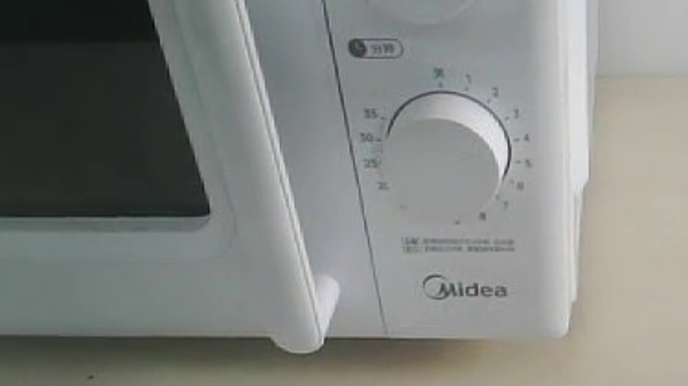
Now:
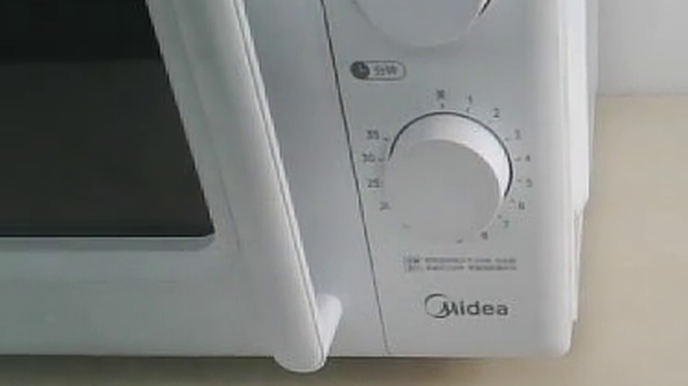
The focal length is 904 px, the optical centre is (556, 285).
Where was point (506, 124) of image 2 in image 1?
[505, 103]
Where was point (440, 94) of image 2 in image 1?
[438, 73]
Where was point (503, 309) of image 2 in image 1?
[501, 291]
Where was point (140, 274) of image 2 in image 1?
[137, 255]
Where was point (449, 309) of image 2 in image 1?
[448, 291]
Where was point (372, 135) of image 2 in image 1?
[370, 114]
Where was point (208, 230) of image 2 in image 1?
[205, 211]
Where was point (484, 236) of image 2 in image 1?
[482, 216]
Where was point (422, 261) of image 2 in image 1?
[420, 242]
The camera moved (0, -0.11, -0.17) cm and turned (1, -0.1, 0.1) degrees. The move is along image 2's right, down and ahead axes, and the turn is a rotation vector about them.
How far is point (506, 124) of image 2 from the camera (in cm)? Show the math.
Same point in image 1: (505, 103)
Lens distortion: small
With the camera's turn undone = (505, 103) rotated by (-1, 0.1, -0.1) degrees = (506, 119)
Disparity in y = 119 - 124 = -5 px, too small to triangulate
Estimated depth ≈ 32.3 cm
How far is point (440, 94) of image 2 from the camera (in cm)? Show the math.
Same point in image 1: (438, 73)
Lens distortion: small
With the camera's turn undone = (438, 73) rotated by (-1, 0.1, -0.1) degrees = (440, 90)
Disparity in y = 90 - 94 = -4 px, too small to triangulate
Estimated depth ≈ 31.8 cm
